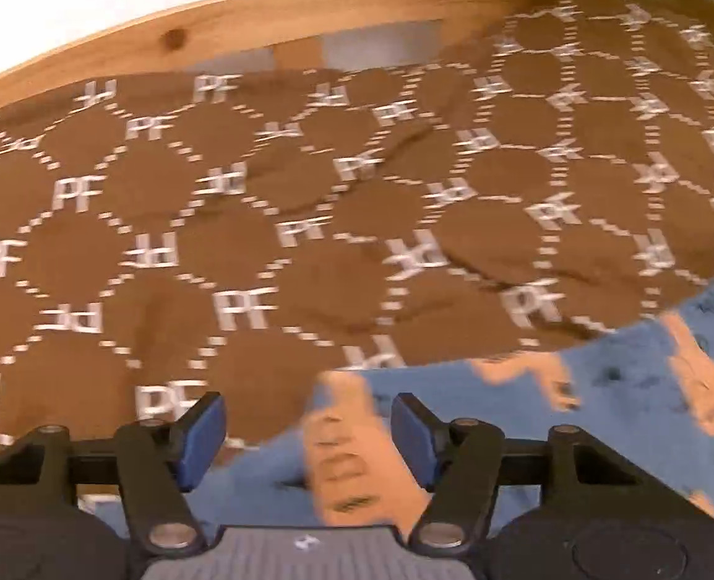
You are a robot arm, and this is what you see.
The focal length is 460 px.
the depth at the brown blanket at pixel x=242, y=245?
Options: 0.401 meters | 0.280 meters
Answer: 0.280 meters
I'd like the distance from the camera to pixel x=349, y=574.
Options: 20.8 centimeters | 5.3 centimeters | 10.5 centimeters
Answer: 5.3 centimeters
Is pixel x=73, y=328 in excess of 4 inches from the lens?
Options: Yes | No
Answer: Yes
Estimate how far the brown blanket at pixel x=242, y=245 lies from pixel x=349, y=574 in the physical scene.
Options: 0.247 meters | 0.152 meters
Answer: 0.247 meters
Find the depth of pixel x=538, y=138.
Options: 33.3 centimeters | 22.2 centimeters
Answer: 33.3 centimeters
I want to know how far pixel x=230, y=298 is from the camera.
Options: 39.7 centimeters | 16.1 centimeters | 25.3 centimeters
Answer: 25.3 centimeters
